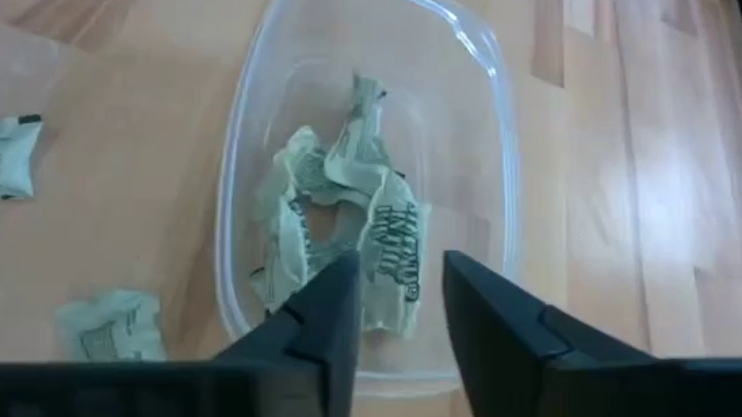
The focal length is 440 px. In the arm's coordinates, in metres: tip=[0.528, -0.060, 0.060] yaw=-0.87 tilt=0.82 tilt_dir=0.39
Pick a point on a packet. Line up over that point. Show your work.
Packet: at (393, 251)
Going straight down, the gripper lands at: (343, 315)
Error right in the image ≈ 0.008 m
Error up in the image ≈ 0.018 m
Image right, in the arm's axes = (cos(yaw), sin(yaw)) = (cos(-0.87), sin(-0.87)) = (0.645, -0.764)
Image up, in the arm's axes = (-sin(yaw), cos(yaw)) = (0.764, 0.645)
Move = error right * image right + error up * image up = 0.008 * (0.645, -0.764) + 0.018 * (0.764, 0.645) = (0.019, 0.005) m
Goal = tip + move = (0.528, -0.060) + (0.019, 0.005) = (0.547, -0.055) m
Length of the move = sqrt(0.019^2 + 0.005^2) = 0.01965 m
Lined up to begin with (within 0.02 m)? 0.01965 < 0.02, so yes
